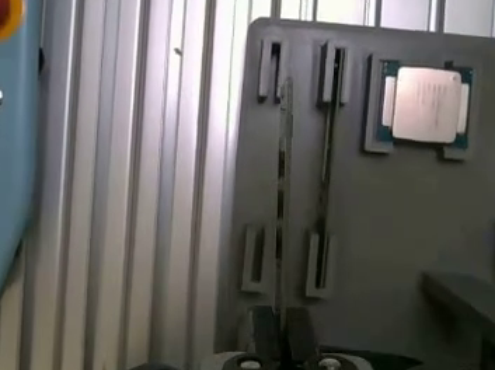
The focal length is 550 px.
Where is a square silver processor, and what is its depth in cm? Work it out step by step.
Location: (424, 100)
Edges: (383, 105), (467, 105)
Size in pixels = 467 - 383 = 84 px
Physical size: about 4.9 cm
Distance = focal length * physical size / size in pixels = 550 * 4.9 / 84 = 32.1 cm
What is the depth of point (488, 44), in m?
0.331
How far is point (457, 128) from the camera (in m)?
0.319
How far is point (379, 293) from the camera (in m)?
0.330
